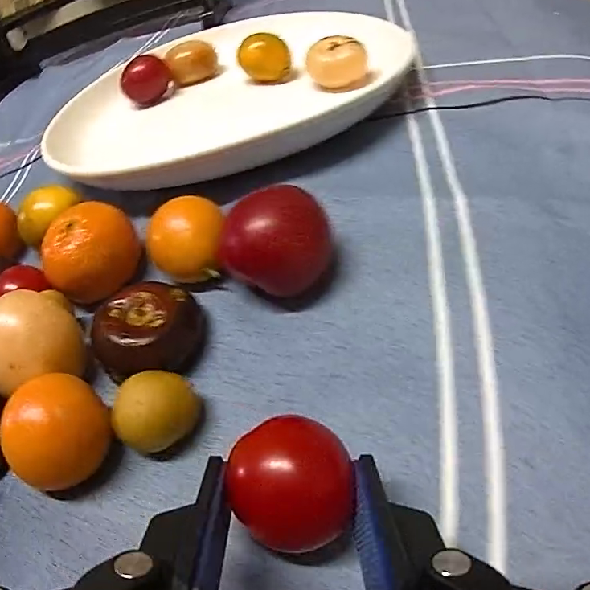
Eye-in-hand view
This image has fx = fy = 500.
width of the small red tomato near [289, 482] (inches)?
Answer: roughly 1.1 inches
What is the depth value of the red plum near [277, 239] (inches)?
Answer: roughly 6.5 inches
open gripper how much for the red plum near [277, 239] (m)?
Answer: roughly 0.043 metres
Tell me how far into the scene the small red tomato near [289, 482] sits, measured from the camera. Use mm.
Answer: roughly 103 millimetres
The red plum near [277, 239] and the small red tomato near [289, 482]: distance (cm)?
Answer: roughly 9.0 centimetres
